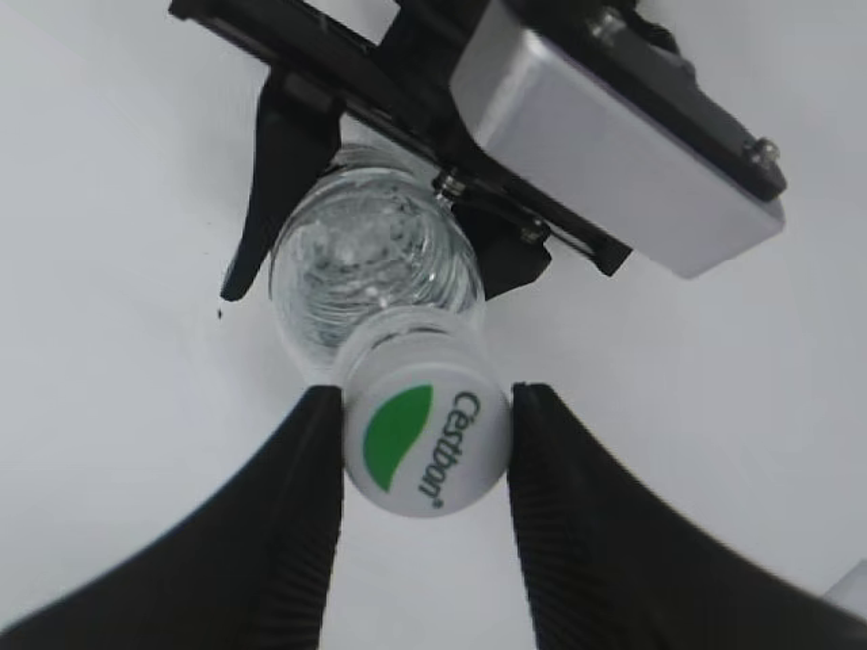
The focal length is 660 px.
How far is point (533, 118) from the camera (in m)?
0.12
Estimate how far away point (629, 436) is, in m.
0.34
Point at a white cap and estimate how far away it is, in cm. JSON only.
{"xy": [428, 416], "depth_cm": 11.0}
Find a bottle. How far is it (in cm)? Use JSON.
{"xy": [377, 294], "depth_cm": 17.0}
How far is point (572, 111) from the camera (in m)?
0.12
